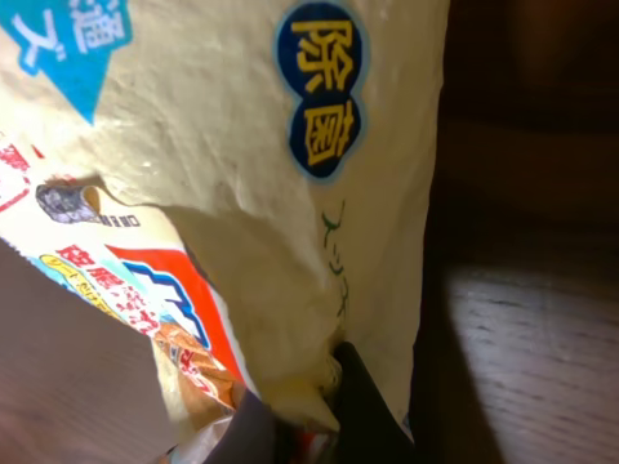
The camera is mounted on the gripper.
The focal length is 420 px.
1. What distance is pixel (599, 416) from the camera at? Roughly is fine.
0.10m.
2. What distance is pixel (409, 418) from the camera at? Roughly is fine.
0.12m.
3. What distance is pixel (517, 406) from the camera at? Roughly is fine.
0.10m.
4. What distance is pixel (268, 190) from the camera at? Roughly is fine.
0.07m.
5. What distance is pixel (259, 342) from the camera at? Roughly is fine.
0.07m.
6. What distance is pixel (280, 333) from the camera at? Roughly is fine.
0.07m.
